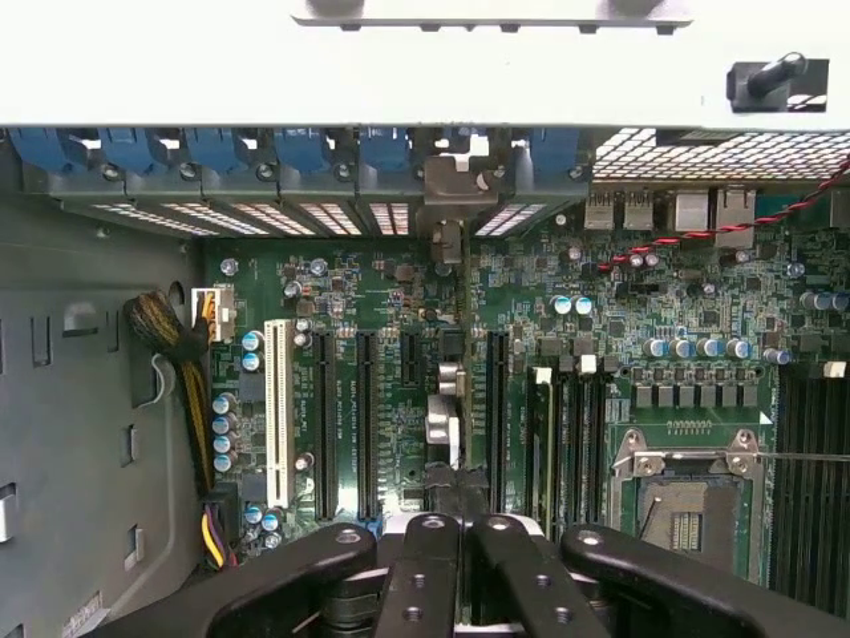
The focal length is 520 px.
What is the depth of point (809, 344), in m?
0.25
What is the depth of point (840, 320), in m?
0.25
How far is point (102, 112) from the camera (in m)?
0.10
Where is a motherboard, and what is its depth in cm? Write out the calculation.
Position in the image: (612, 398)
Edge pixels: (211, 373), (785, 402)
Size in pixels = √((785 - 211)² + (402 - 373)²) = 575 px
Actual size ≈ 27.9 cm
Distance = focal length × actual size / size in pixels = 520 × 27.9 / 575 = 25.2 cm
